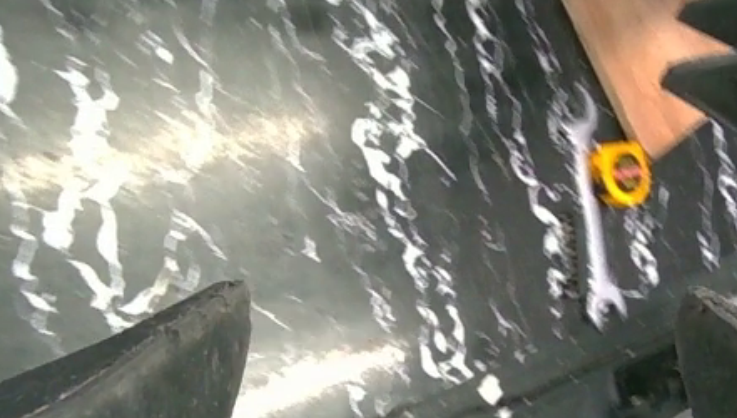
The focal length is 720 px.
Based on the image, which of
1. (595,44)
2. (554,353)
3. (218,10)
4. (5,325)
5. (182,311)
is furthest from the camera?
(595,44)

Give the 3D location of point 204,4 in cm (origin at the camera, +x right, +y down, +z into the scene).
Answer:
(-11.0, -14.1, 51.6)

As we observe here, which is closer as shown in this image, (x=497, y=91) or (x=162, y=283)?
(x=162, y=283)

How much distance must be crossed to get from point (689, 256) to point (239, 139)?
1.521 feet

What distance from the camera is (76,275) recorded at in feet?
1.526

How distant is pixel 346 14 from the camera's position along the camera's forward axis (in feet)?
1.847

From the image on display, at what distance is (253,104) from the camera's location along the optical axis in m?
0.524

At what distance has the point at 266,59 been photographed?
1.744ft

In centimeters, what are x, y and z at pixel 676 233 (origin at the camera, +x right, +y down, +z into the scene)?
(31.1, 2.4, 69.6)

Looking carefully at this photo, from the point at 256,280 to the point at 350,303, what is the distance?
7.2 centimetres

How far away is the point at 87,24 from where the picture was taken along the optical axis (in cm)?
48.3

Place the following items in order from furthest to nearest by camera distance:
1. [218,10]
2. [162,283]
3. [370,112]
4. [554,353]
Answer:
[554,353] > [370,112] > [218,10] > [162,283]

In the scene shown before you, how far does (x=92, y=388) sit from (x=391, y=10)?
1.707ft

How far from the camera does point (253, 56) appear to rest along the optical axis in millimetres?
528

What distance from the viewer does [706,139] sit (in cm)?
73.1

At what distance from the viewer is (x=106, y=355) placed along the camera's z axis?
10.8 centimetres

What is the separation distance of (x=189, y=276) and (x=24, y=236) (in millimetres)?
97

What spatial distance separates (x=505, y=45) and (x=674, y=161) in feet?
0.745

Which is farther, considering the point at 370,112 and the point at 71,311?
the point at 370,112

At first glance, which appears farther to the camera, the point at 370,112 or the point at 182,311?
the point at 370,112

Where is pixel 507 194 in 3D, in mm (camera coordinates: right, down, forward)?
(120, -12, 610)

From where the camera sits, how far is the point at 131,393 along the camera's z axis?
0.104 metres

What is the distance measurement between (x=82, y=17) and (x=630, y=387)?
53.5cm
